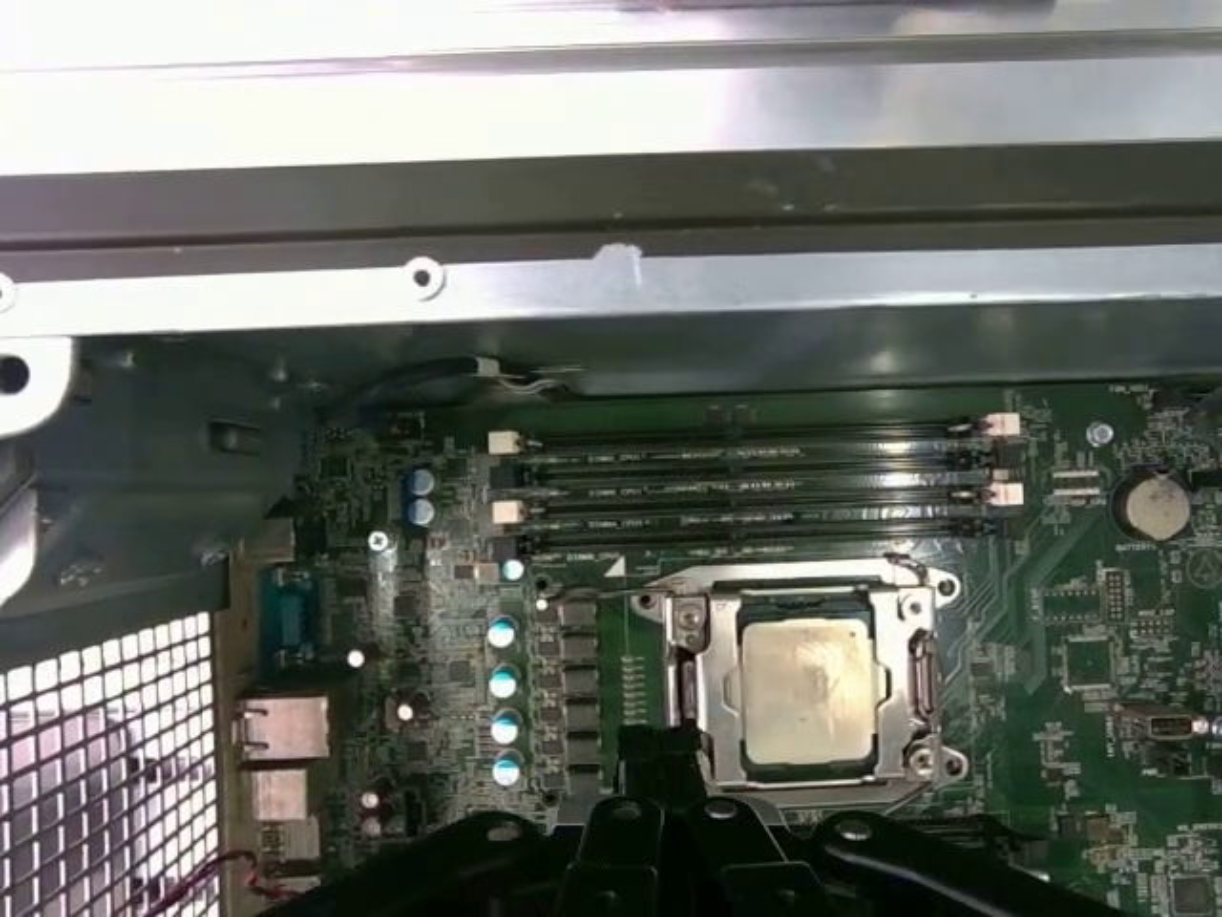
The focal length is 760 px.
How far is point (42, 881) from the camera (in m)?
0.14
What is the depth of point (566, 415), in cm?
23.5
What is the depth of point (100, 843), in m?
0.15
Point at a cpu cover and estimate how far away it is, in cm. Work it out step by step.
Position in the image: (701, 673)
Opposite edges: (668, 699), (936, 681)
Apparent size = sqrt((936 - 668)**2 + (699 - 681)**2) = 269 px
True size ~ 8.2 cm
Depth = focal length * true size / apparent size = 760 * 8.2 / 269 = 23.2 cm
